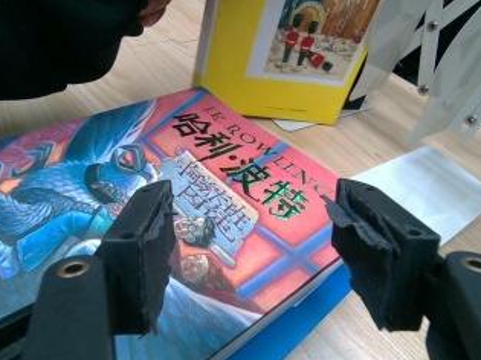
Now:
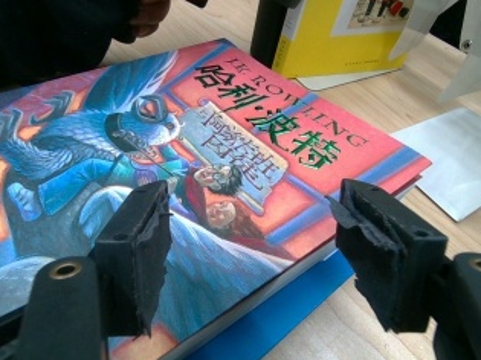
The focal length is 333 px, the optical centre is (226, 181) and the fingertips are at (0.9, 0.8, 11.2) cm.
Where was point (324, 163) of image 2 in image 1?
[293, 214]
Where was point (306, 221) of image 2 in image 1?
[274, 274]
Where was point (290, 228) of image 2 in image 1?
[260, 280]
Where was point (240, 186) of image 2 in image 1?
[213, 238]
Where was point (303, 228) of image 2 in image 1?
[271, 280]
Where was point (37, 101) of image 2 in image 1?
[18, 153]
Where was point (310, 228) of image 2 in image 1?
[278, 280]
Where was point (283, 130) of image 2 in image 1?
[255, 180]
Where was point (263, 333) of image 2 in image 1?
out of view
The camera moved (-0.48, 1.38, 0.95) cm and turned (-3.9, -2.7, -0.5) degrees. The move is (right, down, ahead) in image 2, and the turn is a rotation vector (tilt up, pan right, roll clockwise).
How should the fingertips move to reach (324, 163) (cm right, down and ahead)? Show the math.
In image 1: (293, 214)
Lens distortion: small
Without the rotation = (293, 214) rotated by (3.9, 2.7, 0.5) degrees = (309, 192)
Disparity in y = 192 − 163 = 29 px
Pixels from centre = 192 − 181 = 11 px
Depth = (focal length × move down − pixels from centre × move ahead) / disparity = (333 × 1.38 − 11 × 0.95) / 29 = (459.54 − 10.45) / 29 = 449.09 / 29 = 15.5 cm
Right of the camera = (x − centre x) × depth / focal length = (324 − 226) × 15.5 / 333 = 4.6 cm
Down from the camera = (y − centre y) × depth / focal length = (163 − 181) × 15.5 / 333 = -0.8 cm
Offset = (right, down, depth) − fingertips = (4.6, -0.8, 15.5) − (0.9, 0.8, 11.2) = (3.7, -1.6, 4.3) cm
Between the fingers? no
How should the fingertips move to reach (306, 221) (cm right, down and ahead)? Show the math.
In image 1: (274, 274)
Lens distortion: small
Without the rotation = (274, 274) rotated by (3.9, 2.7, 0.5) degrees = (289, 251)
Disparity in y = 251 − 221 = 30 px
Pixels from centre = 251 − 181 = 70 px
Depth = (focal length × move down − pixels from centre × move ahead) / disparity = (333 × 1.38 − 70 × 0.95) / 30 = (459.54 − 66.5) / 30 = 393.04 / 30 = 13.1 cm
Right of the camera = (x − centre x) × depth / focal length = (306 − 226) × 13.1 / 333 = 3.1 cm
Down from the camera = (y − centre y) × depth / focal length = (221 − 181) × 13.1 / 333 = 1.6 cm
Offset = (right, down, depth) − fingertips = (3.1, 1.6, 13.1) − (0.9, 0.8, 11.2) = (2.2, 0.8, 1.9) cm
Between the fingers? no
